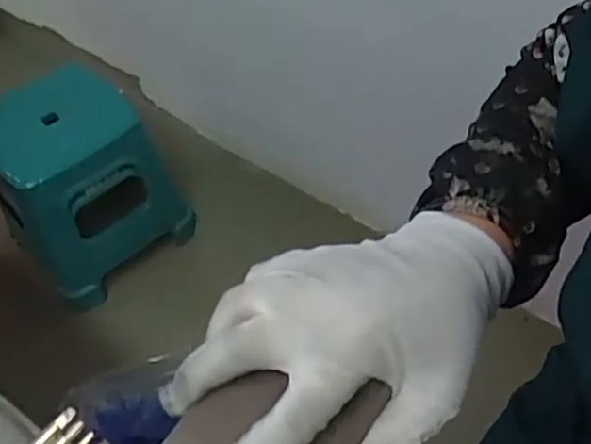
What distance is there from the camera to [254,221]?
4.687 ft

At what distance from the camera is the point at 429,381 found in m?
0.269

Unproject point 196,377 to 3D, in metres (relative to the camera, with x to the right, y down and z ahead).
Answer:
(-0.041, 0.064, 0.282)

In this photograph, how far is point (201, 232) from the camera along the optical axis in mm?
1361

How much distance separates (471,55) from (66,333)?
841 millimetres

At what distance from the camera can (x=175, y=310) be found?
1325mm

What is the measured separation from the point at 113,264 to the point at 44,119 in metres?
0.281

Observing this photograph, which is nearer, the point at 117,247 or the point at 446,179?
the point at 446,179

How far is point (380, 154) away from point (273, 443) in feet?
3.057

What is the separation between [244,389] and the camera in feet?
0.937

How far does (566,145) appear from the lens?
1.060 feet

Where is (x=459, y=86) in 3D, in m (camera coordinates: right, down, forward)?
(0.252, -0.209, 1.015)

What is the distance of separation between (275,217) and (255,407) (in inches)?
45.87

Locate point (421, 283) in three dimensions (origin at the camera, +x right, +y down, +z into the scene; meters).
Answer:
(0.053, 0.026, 0.281)

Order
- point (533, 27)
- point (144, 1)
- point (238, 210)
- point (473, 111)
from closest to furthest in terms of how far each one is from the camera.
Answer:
1. point (533, 27)
2. point (473, 111)
3. point (144, 1)
4. point (238, 210)

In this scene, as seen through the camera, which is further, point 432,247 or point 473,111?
point 473,111

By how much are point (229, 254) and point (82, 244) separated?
32.5cm

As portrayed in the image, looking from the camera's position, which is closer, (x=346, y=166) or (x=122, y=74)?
(x=346, y=166)

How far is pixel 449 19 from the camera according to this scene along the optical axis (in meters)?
0.897

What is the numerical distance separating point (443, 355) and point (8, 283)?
3.664 ft

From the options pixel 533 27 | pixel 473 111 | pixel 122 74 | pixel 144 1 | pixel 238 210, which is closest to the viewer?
pixel 533 27

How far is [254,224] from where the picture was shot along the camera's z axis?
4.690 feet

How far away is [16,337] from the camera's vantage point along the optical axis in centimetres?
119.2
